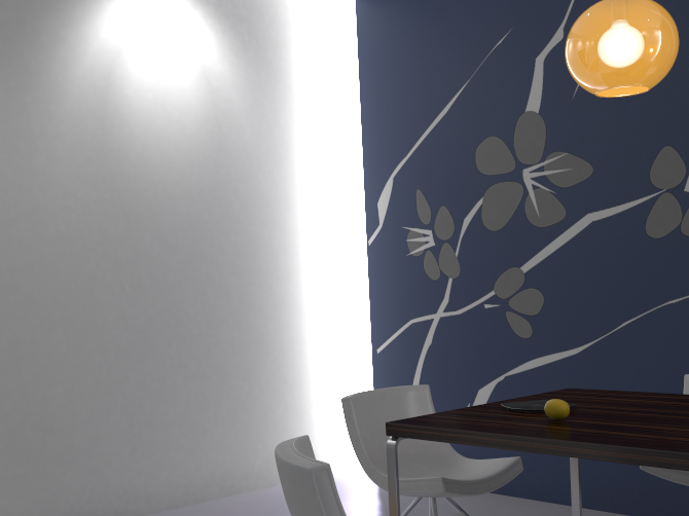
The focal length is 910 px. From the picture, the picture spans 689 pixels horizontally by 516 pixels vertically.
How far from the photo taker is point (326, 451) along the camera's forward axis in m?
6.16

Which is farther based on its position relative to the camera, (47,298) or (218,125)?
(218,125)

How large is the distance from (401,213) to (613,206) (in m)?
1.49

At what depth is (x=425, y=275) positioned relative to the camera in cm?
575

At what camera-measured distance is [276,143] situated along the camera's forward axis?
602 cm

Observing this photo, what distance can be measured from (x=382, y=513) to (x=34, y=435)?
6.33 ft

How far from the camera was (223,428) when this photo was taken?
558 cm

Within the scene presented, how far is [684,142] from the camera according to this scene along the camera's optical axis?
454cm

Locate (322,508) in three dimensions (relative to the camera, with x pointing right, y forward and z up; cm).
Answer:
(-6, 230, -64)

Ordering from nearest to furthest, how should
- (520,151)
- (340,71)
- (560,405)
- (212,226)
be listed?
1. (560,405)
2. (520,151)
3. (212,226)
4. (340,71)

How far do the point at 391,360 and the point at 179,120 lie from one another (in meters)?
2.03

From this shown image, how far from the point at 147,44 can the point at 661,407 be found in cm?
362

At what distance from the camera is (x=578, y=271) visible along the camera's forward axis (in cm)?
496

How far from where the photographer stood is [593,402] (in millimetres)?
3392

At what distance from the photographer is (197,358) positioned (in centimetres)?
549

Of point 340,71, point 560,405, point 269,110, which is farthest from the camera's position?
point 340,71

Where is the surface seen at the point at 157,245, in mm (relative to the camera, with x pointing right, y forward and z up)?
(-1098, 5345, 75)

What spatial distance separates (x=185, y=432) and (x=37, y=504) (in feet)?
3.23

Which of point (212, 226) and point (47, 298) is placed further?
point (212, 226)

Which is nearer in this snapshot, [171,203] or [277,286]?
[171,203]

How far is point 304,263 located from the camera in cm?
613

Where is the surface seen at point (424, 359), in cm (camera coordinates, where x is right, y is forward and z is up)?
(50, 575, -64)

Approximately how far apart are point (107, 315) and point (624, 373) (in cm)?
282
